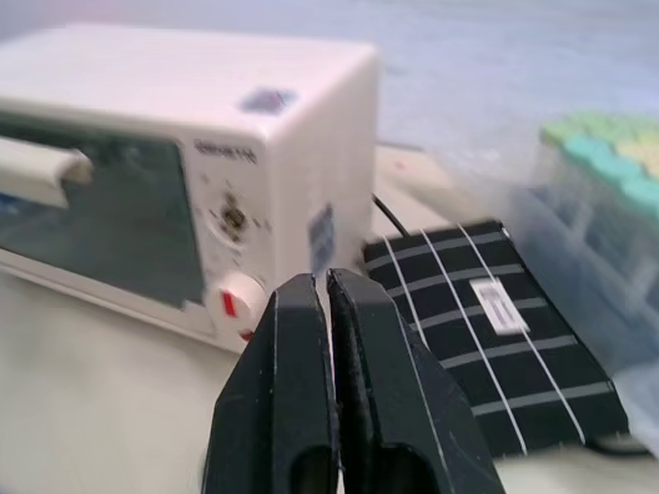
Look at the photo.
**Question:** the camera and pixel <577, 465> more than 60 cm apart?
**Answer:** nope

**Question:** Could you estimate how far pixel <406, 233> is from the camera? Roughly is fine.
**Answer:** ~45 cm

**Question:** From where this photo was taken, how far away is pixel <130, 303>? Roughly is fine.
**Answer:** ~38 cm

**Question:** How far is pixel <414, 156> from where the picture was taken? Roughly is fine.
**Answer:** ~61 cm

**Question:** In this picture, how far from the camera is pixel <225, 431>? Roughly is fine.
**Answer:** ~6 cm

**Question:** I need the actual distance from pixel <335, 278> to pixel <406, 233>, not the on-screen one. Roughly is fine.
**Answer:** ~36 cm

